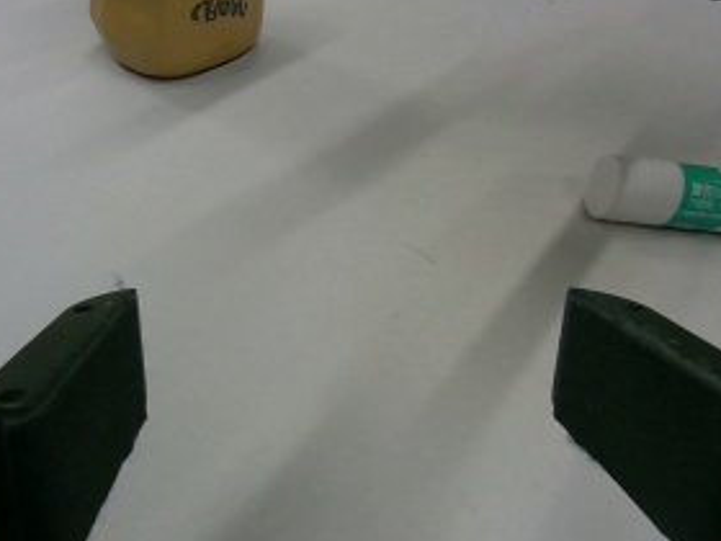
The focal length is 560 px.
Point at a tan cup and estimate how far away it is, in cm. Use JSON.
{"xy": [176, 16], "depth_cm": 24.4}
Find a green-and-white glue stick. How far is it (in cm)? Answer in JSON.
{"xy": [645, 191], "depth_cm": 20.9}
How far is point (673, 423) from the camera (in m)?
0.074
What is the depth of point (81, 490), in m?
0.072
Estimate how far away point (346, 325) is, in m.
0.182
